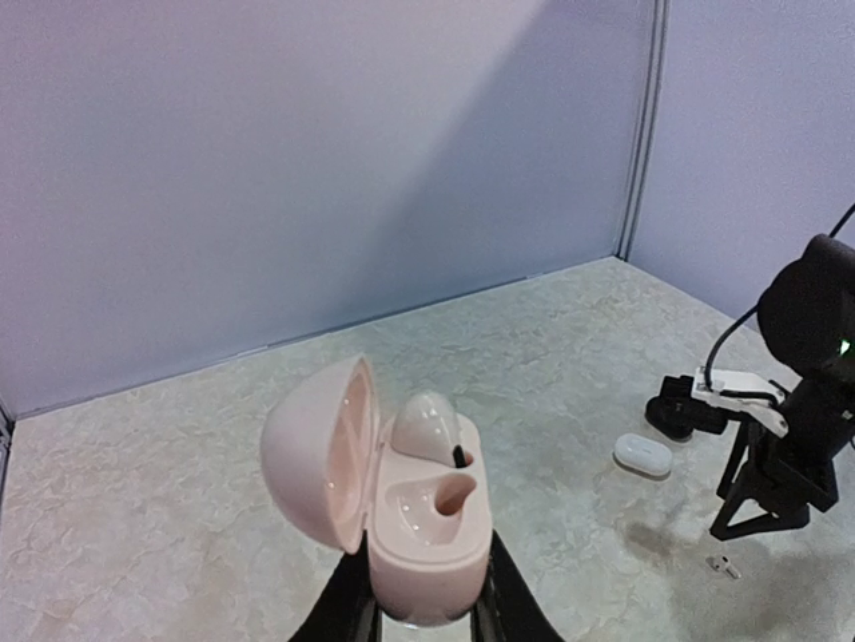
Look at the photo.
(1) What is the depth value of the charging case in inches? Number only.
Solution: 2.7
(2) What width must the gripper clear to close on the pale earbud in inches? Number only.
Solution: 0.5
